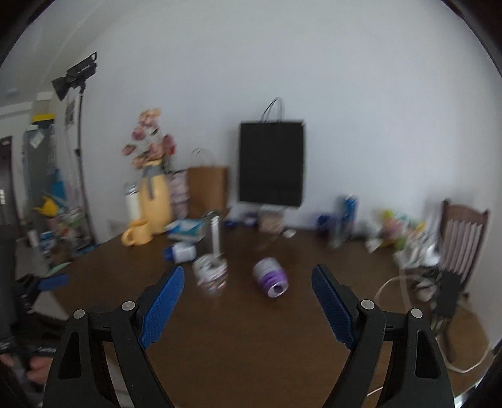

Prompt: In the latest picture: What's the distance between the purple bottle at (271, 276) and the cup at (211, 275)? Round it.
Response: 0.14 m

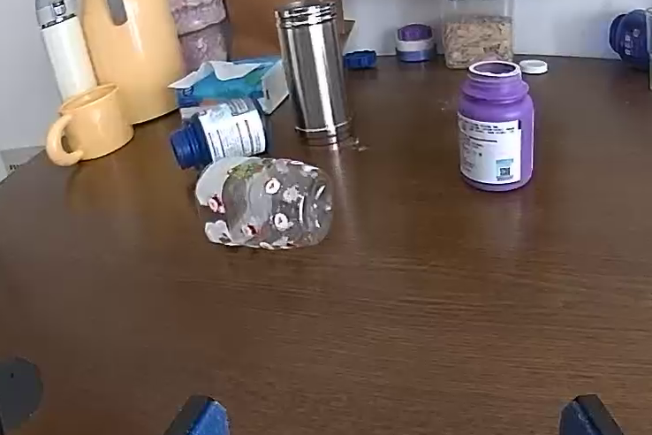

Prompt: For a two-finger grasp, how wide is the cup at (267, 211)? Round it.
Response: 0.07 m

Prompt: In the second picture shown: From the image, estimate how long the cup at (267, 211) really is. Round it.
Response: 0.10 m

